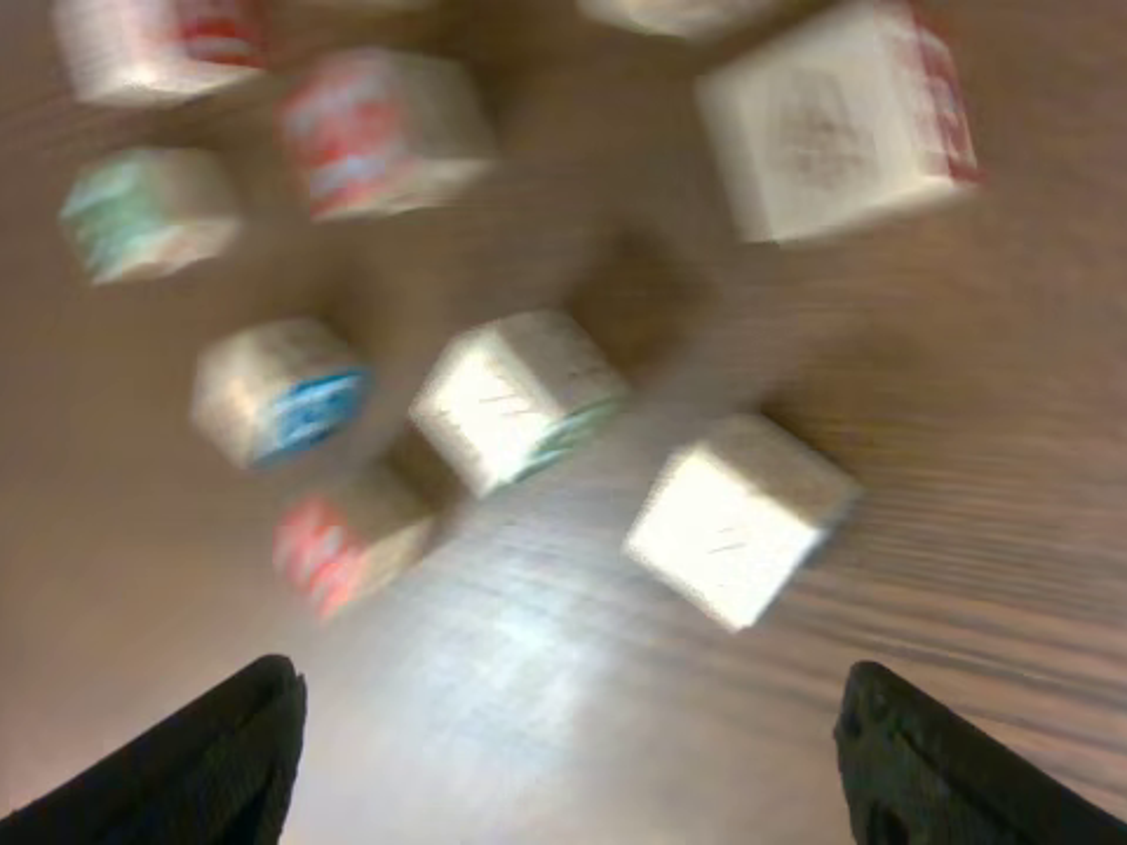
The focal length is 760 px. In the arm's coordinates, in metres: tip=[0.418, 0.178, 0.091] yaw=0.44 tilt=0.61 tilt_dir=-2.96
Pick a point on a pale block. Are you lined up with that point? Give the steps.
Pale block: at (747, 503)
Going straight down, the gripper lands at: (765, 516)
Gap right in the picture ≈ -0.004 m
Gap up in the picture ≈ 0.002 m
Picture right, in the arm's axes = (cos(yaw), sin(yaw)) = (cos(0.44), sin(0.44)) = (0.905, 0.426)
Picture up, in the arm's axes = (-sin(yaw), cos(yaw)) = (-0.426, 0.905)
Move = gap right · picture right + gap up · picture up = -0.004 · (0.905, 0.426) + 0.002 · (-0.426, 0.905) = (-0.004, 0.000) m
New position = tip + move = (0.418, 0.178) + (-0.004, 0.000) = (0.414, 0.178) m
Length of the move = √((-0.004)² + 0.000²) = 0.004 m
Lined up (within 0.02 m)? 0.004 < 0.02, so yes
